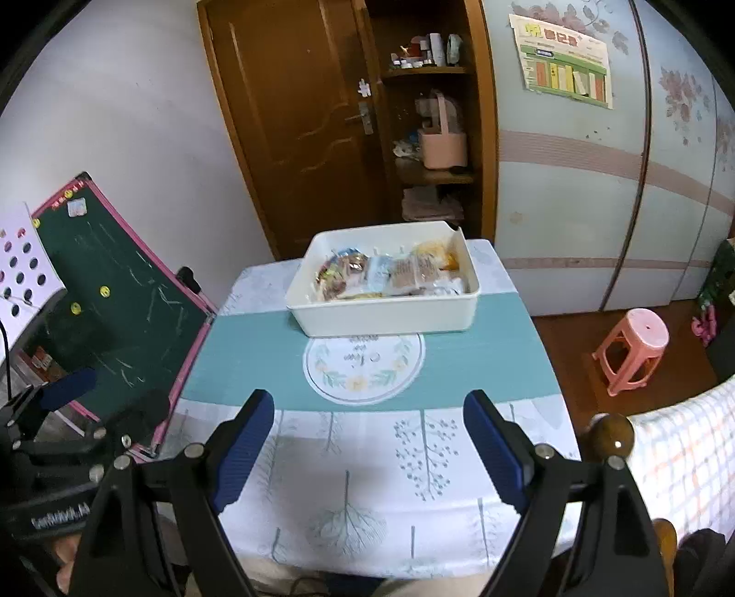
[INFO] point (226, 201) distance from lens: 131.6 centimeters
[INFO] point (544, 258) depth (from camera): 101.8 centimeters
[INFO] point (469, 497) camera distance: 26.6 centimeters
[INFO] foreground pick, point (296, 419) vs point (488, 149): Point (296, 419)
